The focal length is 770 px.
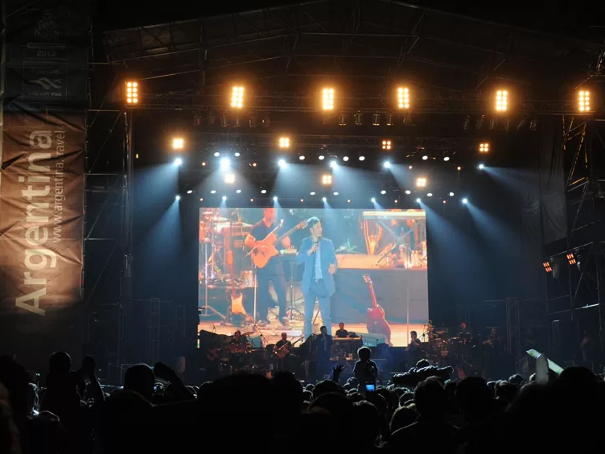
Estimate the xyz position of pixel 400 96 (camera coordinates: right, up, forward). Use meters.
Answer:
(2.15, 2.87, 16.86)

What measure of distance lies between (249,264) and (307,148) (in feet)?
13.1

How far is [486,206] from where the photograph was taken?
24261 millimetres

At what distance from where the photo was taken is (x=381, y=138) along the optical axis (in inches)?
846

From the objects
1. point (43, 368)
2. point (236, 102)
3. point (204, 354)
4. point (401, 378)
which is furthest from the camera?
point (204, 354)

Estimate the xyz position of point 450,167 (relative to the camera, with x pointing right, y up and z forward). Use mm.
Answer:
(4615, 1874, 23945)

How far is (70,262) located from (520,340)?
1281 cm

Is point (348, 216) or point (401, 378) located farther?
point (348, 216)

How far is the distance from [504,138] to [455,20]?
6771mm

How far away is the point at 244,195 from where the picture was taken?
81.6 ft

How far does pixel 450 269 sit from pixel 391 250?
2439 millimetres

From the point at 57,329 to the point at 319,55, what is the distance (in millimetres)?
8083

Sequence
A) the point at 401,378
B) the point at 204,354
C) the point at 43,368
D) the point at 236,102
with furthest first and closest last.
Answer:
the point at 204,354
the point at 236,102
the point at 43,368
the point at 401,378

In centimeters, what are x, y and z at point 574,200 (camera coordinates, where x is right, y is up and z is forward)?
(647, 62, 1816)

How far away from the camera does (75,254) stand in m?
14.1

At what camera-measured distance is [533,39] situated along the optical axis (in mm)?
16427

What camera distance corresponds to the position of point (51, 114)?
14542 mm

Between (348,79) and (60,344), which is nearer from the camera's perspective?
(60,344)

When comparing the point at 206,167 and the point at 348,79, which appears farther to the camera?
the point at 206,167

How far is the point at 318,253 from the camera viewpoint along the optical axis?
23997 mm

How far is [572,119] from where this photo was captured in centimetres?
1788

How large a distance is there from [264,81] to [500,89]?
571cm

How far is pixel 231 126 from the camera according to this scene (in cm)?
1846
